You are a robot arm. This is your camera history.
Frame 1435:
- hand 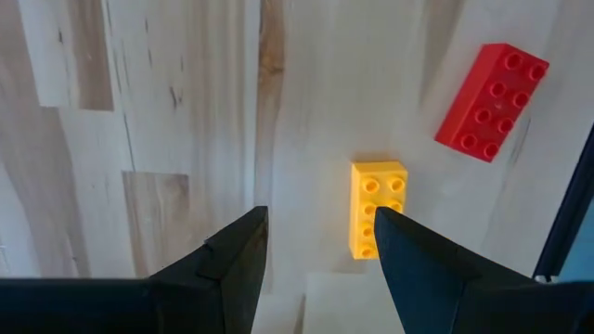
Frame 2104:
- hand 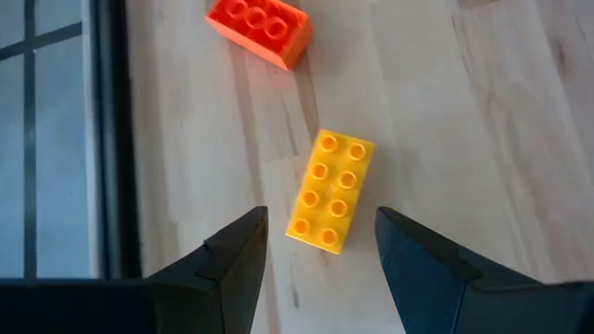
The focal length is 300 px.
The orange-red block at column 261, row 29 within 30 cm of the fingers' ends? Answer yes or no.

yes

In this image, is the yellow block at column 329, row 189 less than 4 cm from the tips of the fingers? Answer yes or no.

no

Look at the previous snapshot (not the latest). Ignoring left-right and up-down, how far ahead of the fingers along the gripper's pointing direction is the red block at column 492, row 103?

7.9 cm from the fingertips.

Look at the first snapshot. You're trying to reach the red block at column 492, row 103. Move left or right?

That's right.

